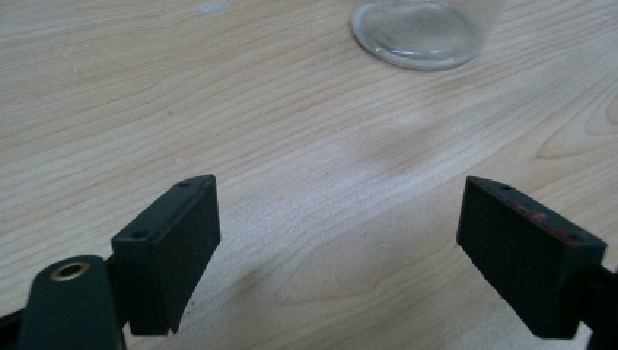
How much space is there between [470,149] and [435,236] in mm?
48

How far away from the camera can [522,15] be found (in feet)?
0.64

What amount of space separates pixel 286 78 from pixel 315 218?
0.08 meters

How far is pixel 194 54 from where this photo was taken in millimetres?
181

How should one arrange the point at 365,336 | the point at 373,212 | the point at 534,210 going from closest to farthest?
1. the point at 534,210
2. the point at 365,336
3. the point at 373,212

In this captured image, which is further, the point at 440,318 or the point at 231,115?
the point at 231,115

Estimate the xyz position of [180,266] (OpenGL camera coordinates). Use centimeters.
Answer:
(-2.9, -2.0, -7.0)

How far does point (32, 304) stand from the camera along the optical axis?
50 millimetres

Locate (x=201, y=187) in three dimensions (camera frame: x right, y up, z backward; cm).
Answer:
(-2.9, -0.3, -8.5)

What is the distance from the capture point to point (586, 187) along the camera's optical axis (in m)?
0.13

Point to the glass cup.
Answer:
(426, 34)

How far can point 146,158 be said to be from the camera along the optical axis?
0.467ft

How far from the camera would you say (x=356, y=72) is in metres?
0.17

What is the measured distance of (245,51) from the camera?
181 millimetres

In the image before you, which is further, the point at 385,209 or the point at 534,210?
the point at 385,209

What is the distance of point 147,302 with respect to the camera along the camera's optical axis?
0.209 feet

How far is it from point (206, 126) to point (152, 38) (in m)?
0.08

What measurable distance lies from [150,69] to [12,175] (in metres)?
0.08
